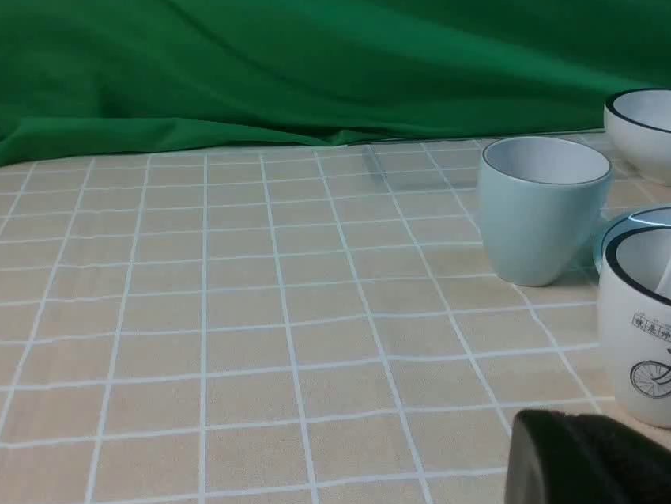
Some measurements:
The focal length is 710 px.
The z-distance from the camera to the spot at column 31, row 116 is 593 mm.
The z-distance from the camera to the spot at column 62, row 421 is 327 mm.
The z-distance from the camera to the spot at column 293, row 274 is 446 mm.
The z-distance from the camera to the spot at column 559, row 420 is 110 mm.
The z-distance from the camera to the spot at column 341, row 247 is 477 mm.
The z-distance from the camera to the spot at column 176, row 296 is 421 mm.
